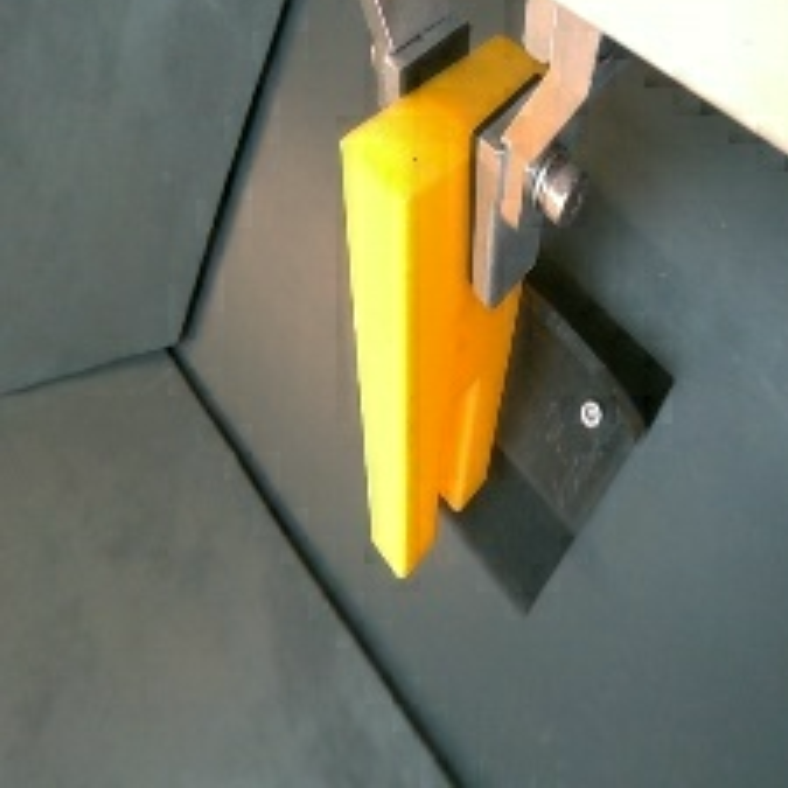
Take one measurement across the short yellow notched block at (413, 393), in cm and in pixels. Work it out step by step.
Actual span ≈ 15.9 cm
Opposite edges: (398, 572), (442, 73)
Span in pixels = √((442 − 398)² + (572 − 73)²) = 501 px
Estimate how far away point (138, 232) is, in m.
0.387
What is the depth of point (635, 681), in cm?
27.9
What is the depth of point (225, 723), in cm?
34.1
